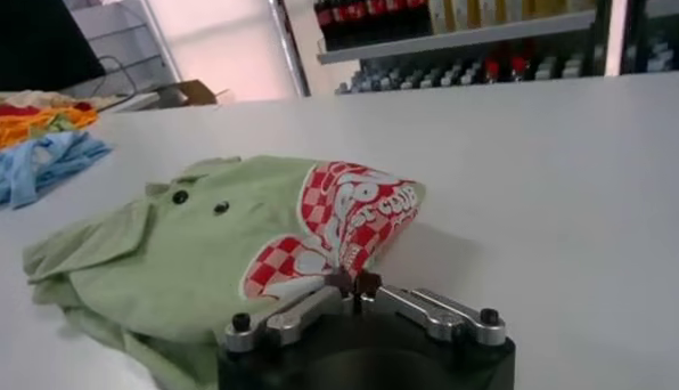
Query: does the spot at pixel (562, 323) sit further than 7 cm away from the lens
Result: Yes
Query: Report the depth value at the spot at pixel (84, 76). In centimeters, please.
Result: 141.7
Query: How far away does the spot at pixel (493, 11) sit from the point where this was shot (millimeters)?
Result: 1057
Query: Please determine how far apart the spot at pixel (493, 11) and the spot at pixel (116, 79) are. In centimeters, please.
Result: 274.2
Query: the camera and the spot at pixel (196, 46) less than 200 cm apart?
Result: No
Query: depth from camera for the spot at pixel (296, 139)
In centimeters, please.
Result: 50.6
